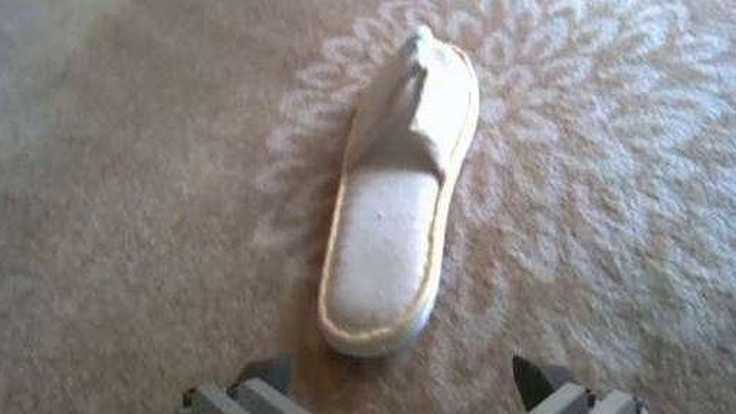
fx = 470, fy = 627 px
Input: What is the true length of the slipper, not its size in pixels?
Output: Approx. 9.4 inches
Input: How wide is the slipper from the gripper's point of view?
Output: Approx. 3.5 inches
